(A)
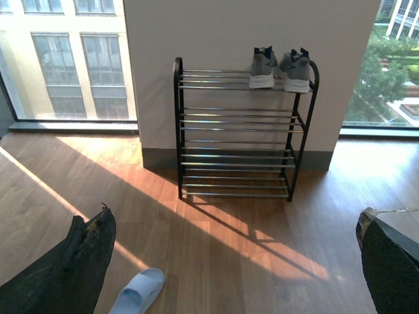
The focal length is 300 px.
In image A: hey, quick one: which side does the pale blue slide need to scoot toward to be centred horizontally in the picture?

right

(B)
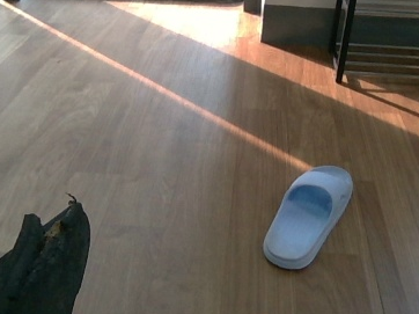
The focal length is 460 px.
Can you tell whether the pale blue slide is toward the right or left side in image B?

right

